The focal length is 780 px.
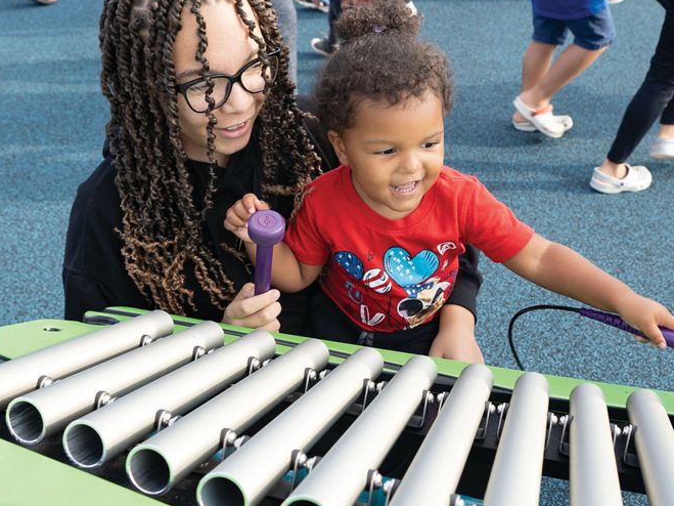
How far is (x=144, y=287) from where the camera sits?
1.30m

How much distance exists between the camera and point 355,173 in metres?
1.29

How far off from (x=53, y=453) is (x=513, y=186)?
7.33 feet

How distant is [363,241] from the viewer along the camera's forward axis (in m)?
1.35

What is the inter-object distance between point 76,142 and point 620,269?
2.11m

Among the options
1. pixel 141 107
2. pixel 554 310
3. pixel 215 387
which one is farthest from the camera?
pixel 554 310

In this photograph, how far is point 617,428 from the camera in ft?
2.87

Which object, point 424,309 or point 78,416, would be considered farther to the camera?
point 424,309

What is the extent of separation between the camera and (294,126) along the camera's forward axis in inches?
53.6

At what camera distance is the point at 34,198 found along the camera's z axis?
2820mm

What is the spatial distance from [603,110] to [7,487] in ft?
10.2

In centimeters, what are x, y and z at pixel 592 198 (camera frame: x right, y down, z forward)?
(91, -20, 268)

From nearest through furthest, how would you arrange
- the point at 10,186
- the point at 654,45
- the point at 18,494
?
the point at 18,494 < the point at 10,186 < the point at 654,45

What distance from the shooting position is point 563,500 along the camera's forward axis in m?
1.57

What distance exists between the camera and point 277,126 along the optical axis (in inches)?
53.3

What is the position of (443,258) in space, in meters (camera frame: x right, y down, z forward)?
(0.19, 0.01, 1.39)

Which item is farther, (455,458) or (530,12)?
(530,12)

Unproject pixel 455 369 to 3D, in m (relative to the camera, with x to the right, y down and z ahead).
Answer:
(0.16, 0.15, 1.02)

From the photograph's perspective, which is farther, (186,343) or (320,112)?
(320,112)

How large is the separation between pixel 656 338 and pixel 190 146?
79 cm

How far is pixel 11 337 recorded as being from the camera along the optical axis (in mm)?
1011

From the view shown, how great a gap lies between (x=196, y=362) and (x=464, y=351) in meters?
0.60

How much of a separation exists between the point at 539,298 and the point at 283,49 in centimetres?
125
